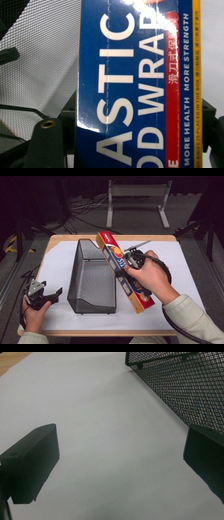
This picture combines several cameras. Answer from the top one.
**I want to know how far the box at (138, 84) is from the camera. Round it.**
0.07 metres

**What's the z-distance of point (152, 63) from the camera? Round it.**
0.07 metres

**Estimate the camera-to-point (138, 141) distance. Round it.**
0.06 metres

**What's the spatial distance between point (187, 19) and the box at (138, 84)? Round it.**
0.04 metres

